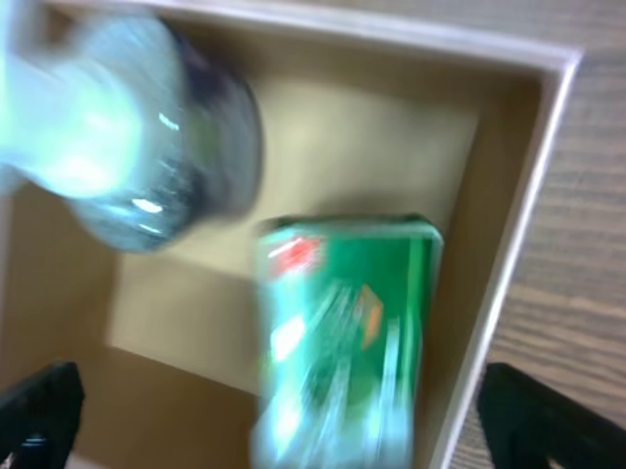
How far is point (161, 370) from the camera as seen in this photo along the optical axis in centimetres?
25.1

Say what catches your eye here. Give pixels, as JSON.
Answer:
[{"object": "blurred green packet", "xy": [348, 339]}]

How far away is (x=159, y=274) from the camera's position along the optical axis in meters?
0.253

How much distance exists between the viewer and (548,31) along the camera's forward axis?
0.207 m

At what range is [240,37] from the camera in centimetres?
15.1

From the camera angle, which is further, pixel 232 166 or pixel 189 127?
pixel 232 166

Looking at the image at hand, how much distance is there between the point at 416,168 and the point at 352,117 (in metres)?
0.042

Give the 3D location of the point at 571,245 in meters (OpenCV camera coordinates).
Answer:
(0.126, 0.005, 0.217)

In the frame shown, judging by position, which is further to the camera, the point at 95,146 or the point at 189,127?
the point at 189,127

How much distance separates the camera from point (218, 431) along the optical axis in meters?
0.209

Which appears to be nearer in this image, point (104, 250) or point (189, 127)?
point (189, 127)

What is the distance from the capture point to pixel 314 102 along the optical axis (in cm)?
22.4

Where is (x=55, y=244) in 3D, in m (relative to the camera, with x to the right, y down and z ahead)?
(-0.123, 0.005, 0.191)

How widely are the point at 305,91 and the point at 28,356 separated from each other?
192 millimetres

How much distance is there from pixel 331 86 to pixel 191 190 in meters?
0.106

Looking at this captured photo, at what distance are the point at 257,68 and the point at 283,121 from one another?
0.032 metres

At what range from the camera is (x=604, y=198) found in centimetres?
21.3

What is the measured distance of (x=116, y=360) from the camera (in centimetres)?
25.0
